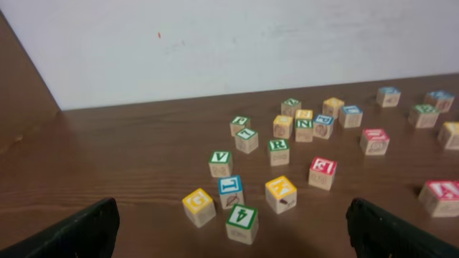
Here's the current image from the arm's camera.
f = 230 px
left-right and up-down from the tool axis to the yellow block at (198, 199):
4cm left, 14cm down
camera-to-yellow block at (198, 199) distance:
30cm
